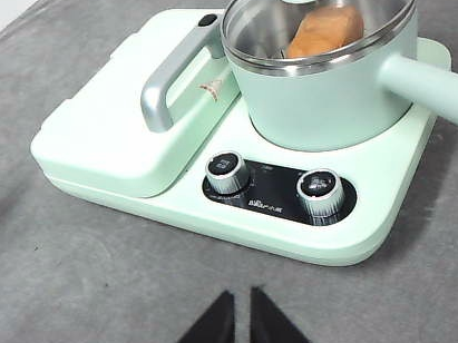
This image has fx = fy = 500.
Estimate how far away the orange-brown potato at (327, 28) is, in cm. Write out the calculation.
True size ~ 5.9 cm
Endpoints: (292, 40), (361, 18)
Size in the image = sqrt((361 - 292)**2 + (40 - 18)**2) = 72 px
Distance from the camera = focal length * true size / size in the image = 500 * 5.9 / 72 = 41.0 cm
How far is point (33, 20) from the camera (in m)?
0.943
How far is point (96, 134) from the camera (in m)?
0.474
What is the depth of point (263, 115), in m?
0.418
